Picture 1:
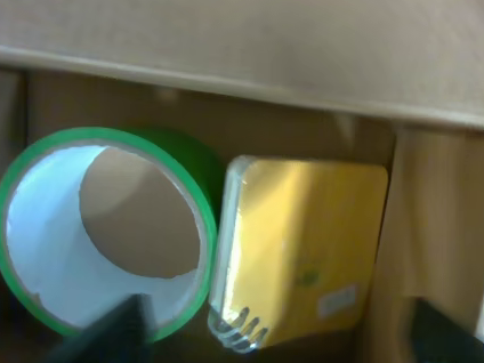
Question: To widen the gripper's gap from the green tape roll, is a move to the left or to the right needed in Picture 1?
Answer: right

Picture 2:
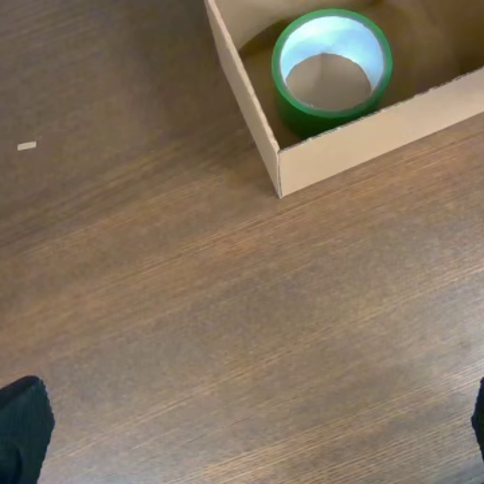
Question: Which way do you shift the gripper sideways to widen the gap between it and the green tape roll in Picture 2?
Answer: left

